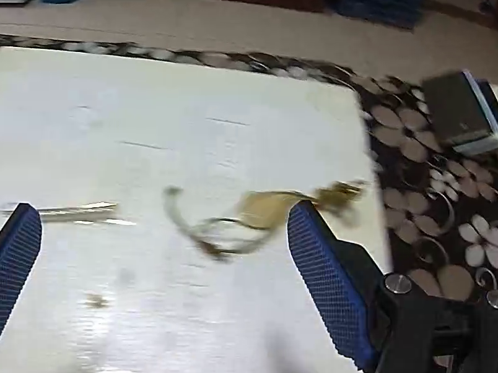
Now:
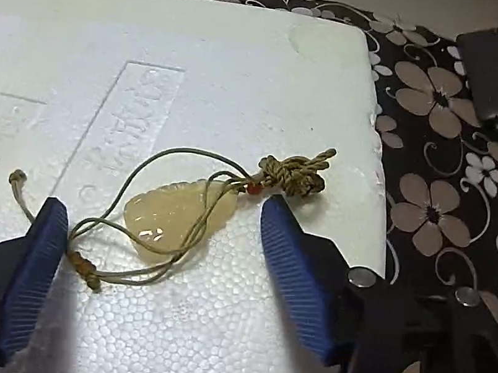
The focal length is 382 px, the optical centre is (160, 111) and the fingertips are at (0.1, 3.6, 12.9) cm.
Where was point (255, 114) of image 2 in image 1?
[292, 155]
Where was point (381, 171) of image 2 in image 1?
[377, 191]
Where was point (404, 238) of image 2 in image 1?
[390, 233]
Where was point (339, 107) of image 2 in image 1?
[343, 146]
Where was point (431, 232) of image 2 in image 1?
[409, 227]
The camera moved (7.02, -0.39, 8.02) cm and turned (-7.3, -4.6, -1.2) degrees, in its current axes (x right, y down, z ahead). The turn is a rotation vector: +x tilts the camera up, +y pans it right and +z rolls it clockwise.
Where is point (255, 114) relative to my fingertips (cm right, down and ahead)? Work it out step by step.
In image 1: (292, 155)
Lens distortion: too large to triangulate
Depth ≈ 15.5 cm
Right of the camera = (x − centre x) × depth / focal length = (255 − 160) × 15.5 / 382 = 3.9 cm
Down from the camera = (y − centre y) × depth / focal length = (114 − 111) × 15.5 / 382 = 0.1 cm
Offset = (right, down, depth) − fingertips = (3.9, 0.1, 15.5) − (0.1, 3.6, 12.9) = (3.8, -3.5, 2.6) cm
Between the fingers? no
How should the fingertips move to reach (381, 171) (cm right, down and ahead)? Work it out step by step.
In image 1: (377, 191)
Lens distortion: too large to triangulate
Depth ≈ 13.1 cm
Right of the camera ≈ 8.7 cm
Down from the camera ≈ 2.4 cm
Offset = (right, down, depth) − fingertips = (8.7, 2.4, 13.1) − (0.1, 3.6, 12.9) = (8.6, -1.2, 0.2) cm
Between the fingers? no
